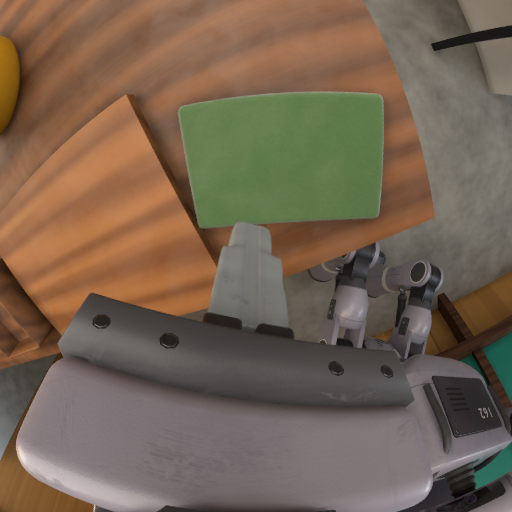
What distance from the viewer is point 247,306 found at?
3.57 inches

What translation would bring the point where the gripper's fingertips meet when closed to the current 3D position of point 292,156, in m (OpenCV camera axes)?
(0.036, -0.079, 0.062)

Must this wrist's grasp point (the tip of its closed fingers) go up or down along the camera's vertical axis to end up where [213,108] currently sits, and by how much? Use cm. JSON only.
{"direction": "up", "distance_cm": 11.6}

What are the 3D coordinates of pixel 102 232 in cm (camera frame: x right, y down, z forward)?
(-16.9, -2.6, 25.8)

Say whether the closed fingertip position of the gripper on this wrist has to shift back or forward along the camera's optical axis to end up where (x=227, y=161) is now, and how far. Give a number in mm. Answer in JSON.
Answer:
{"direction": "forward", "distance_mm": 66}

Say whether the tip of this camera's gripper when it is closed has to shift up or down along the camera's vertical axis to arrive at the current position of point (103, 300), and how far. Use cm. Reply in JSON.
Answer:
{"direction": "down", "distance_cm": 1.8}

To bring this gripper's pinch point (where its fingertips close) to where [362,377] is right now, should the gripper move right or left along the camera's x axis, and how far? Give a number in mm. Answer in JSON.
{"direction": "right", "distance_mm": 34}

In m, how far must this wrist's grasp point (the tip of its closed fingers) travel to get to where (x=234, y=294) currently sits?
0.064

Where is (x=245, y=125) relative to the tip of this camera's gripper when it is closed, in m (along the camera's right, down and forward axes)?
(-0.004, -0.102, 0.050)

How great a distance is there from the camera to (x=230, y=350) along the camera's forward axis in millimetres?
61

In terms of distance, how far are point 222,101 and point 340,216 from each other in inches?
5.84

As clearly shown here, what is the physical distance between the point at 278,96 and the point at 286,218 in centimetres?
11.1

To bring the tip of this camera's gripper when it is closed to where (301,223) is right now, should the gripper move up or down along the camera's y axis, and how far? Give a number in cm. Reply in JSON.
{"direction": "up", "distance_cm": 2.6}

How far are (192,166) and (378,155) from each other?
166mm

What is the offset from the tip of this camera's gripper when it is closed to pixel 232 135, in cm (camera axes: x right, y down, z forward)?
(-1.5, -9.5, 5.4)

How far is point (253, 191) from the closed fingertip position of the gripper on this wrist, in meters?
0.095

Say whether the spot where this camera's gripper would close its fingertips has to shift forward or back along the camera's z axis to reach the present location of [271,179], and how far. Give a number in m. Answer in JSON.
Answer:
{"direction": "forward", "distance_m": 0.073}

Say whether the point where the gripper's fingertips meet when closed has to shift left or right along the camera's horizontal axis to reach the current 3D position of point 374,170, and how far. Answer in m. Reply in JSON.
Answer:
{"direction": "right", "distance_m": 0.112}

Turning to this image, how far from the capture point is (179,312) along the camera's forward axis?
0.311 meters

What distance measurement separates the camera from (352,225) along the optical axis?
25.7 centimetres
